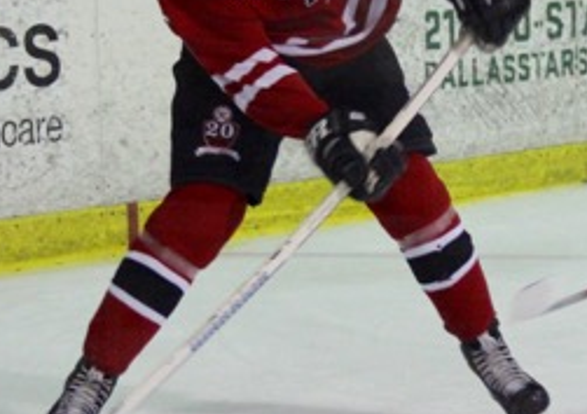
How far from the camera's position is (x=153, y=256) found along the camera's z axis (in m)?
6.84

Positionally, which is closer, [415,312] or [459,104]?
[415,312]

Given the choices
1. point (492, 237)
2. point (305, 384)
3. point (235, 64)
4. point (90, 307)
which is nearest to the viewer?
point (235, 64)

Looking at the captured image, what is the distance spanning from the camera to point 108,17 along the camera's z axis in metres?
11.7

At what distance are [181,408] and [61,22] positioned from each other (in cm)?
371

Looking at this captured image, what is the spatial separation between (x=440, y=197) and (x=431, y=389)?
1.00 metres

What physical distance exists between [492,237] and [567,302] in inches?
178

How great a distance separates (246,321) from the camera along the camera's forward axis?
371 inches

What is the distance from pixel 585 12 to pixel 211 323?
7.34 m

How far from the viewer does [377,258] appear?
11.0 m

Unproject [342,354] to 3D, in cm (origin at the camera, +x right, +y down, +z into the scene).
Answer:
(9, 28, 873)

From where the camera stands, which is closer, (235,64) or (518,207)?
(235,64)

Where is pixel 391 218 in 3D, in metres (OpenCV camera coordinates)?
(0.15, 0.02, 7.06)

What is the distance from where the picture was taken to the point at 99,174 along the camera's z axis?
11654mm

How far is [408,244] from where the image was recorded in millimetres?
7098

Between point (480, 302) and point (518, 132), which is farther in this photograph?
point (518, 132)

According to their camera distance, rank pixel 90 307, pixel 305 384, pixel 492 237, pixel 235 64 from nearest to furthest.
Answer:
pixel 235 64
pixel 305 384
pixel 90 307
pixel 492 237

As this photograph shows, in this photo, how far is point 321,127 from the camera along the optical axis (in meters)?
6.57

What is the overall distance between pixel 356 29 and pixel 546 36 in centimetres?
667

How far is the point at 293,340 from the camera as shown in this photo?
9.03m

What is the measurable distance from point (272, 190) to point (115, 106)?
0.63 m

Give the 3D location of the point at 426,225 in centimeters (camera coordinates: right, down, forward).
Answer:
(20, 3, 704)

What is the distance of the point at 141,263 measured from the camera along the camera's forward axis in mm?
6833
